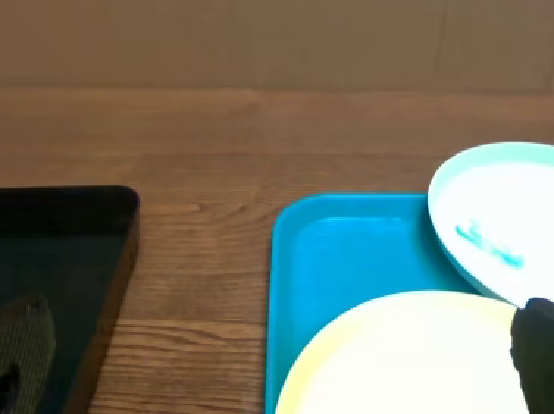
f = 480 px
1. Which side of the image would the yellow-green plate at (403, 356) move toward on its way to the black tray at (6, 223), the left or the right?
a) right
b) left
b
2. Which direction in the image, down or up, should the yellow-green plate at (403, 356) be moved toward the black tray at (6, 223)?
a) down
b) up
b
